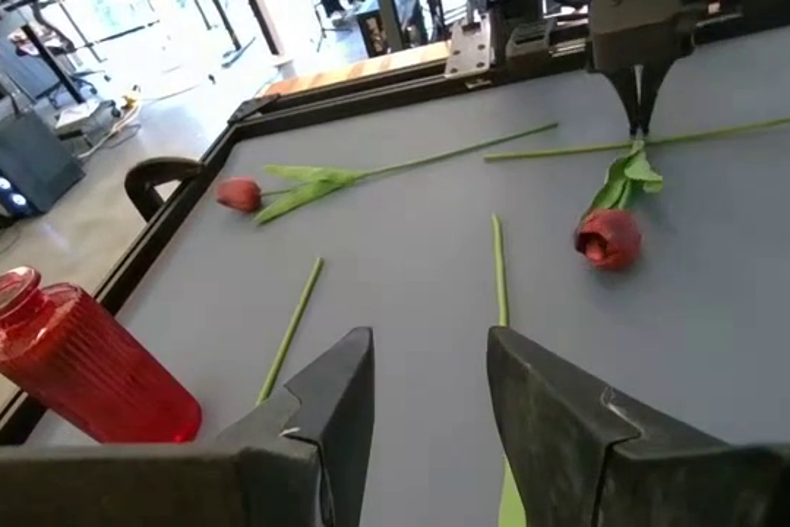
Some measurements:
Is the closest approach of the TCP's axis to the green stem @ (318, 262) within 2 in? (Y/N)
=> N
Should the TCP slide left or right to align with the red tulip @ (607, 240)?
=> right
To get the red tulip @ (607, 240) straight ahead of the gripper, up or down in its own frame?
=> down
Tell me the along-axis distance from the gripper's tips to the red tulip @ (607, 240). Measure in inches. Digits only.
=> 6.7
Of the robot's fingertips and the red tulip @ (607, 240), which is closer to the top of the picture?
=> the red tulip @ (607, 240)
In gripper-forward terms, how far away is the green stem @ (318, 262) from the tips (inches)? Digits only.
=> 10.3
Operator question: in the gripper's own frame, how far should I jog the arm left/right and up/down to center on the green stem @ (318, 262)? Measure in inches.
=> left by 2.6, down by 2.8
